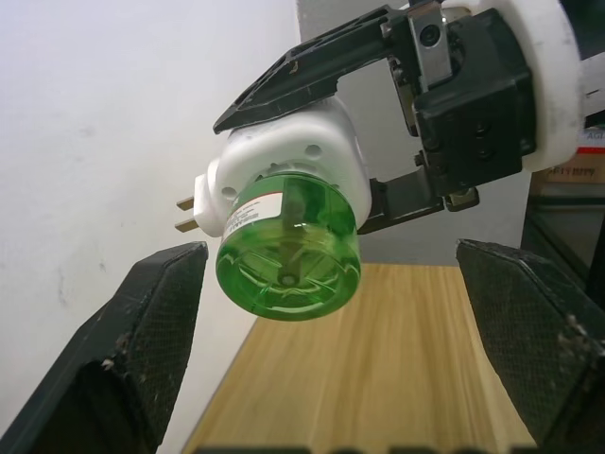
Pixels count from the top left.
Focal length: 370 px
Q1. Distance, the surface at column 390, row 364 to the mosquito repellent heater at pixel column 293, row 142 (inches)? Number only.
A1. 12

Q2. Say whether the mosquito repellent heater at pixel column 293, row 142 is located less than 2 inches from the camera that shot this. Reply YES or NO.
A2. NO

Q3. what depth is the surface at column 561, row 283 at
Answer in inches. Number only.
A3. 3

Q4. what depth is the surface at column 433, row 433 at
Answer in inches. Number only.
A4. 11

